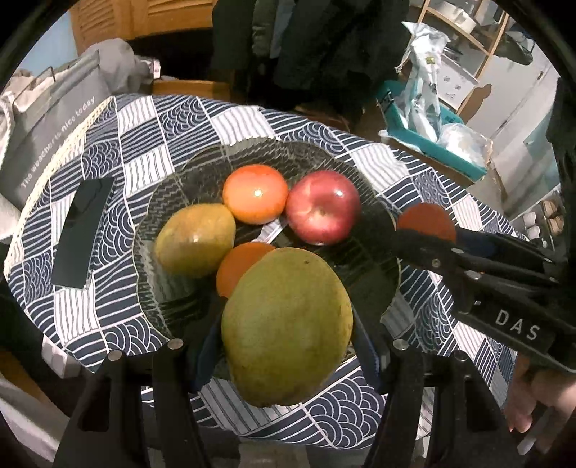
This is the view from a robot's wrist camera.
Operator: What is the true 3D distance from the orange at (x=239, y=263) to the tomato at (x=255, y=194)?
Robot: It comes to 6.9 cm.
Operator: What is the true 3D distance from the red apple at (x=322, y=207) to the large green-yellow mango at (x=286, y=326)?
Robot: It comes to 13.1 cm.
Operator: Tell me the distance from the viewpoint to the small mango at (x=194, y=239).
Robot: 16.3 cm.
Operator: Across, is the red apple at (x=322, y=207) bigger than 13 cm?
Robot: No
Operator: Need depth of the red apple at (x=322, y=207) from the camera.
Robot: Estimated at 18.9 cm.
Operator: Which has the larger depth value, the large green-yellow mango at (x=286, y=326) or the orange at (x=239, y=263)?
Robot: It would be the orange.
